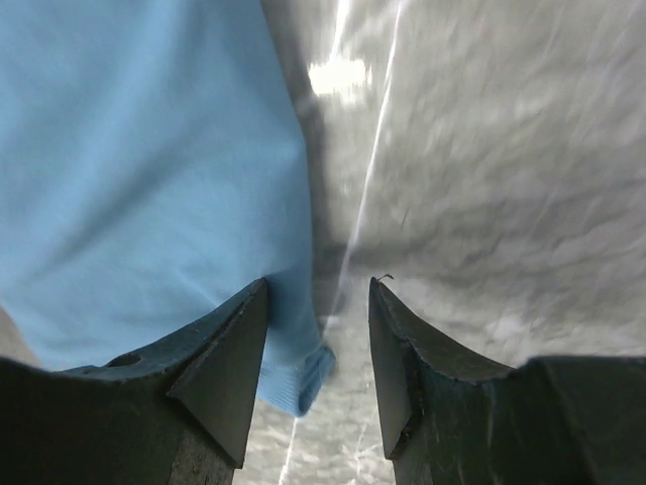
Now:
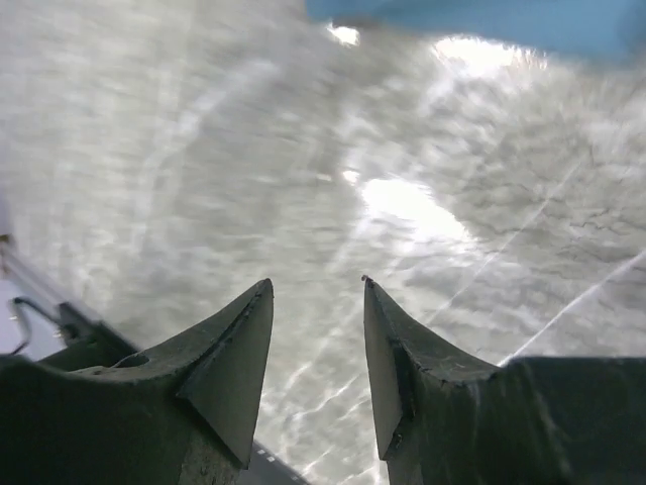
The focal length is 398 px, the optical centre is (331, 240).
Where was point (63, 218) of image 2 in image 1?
out of view
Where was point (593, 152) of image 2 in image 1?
hidden
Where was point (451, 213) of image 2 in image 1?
hidden
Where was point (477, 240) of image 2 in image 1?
hidden
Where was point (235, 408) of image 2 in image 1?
on the gripper
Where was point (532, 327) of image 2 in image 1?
[284, 441]
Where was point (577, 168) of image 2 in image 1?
hidden
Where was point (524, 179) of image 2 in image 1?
hidden
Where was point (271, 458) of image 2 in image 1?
out of view
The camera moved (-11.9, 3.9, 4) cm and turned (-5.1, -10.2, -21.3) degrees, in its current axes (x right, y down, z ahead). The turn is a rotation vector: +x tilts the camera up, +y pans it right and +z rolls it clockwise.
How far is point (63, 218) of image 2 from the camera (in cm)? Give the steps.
In image 1: out of view, so can't triangulate
Depth by eye: about 45.4 cm
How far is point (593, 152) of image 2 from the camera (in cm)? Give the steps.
In image 1: hidden, so can't triangulate
Depth by eye: about 15.9 cm
